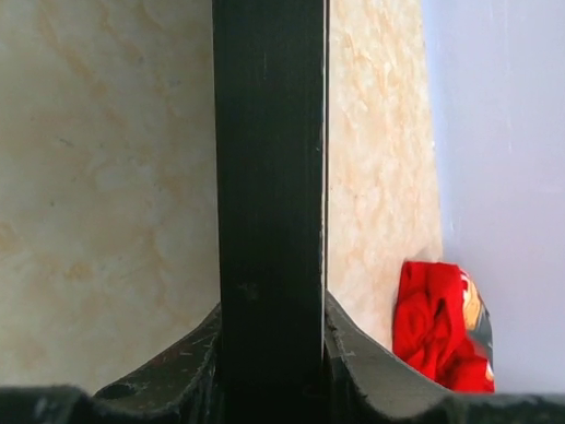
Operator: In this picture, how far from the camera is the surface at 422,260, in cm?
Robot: Somewhere near 63.3 cm.
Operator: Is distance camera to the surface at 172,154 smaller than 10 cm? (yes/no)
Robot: No.
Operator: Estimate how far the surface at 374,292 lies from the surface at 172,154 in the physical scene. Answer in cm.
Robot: Roughly 31.3 cm.
